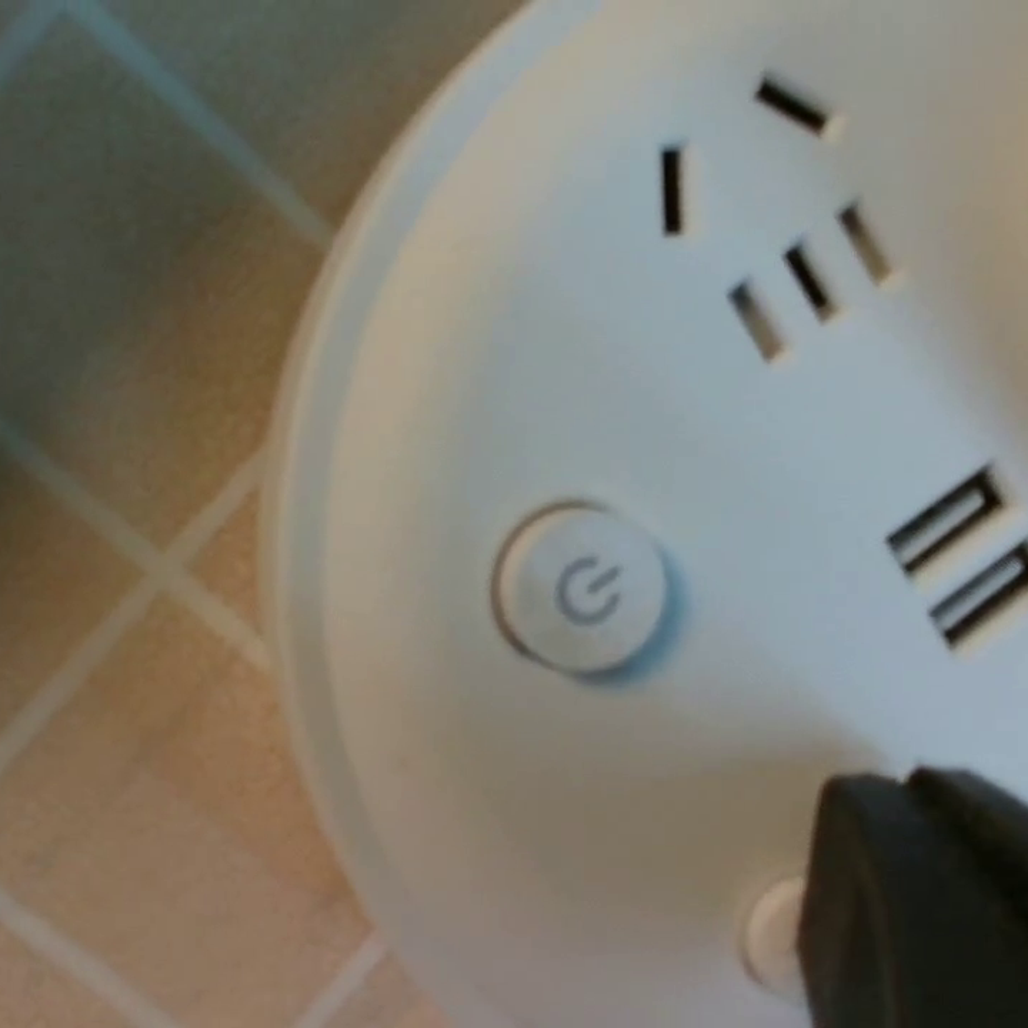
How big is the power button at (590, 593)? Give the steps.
Real span ≈ 1.6 cm
Edge pixels: (499, 560), (661, 620)
Apparent span = √((661 − 499)² + (620 − 560)²) = 173 px
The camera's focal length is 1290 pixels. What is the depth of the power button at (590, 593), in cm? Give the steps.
Distance = focal length × real span ÷ apparent span = 1290 × 1.6 ÷ 173 = 11.9 cm
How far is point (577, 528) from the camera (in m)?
0.114
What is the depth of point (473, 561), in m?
0.113
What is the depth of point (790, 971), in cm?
12.2
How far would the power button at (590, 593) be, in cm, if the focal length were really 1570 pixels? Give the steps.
Distance = focal length × real span ÷ apparent span = 1570 × 1.6 ÷ 173 = 14.5 cm
